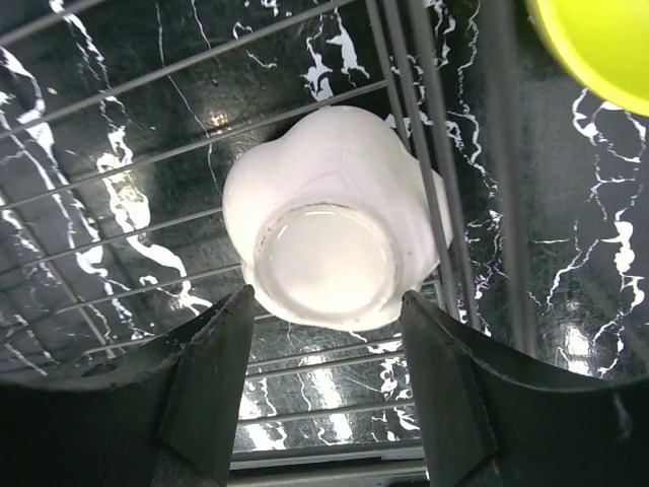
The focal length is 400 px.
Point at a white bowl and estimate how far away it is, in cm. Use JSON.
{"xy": [326, 208], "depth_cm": 13.1}
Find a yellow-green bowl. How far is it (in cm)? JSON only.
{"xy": [598, 38], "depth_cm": 11.9}
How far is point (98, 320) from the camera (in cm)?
25.4
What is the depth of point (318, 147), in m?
0.145
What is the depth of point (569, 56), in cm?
10.8
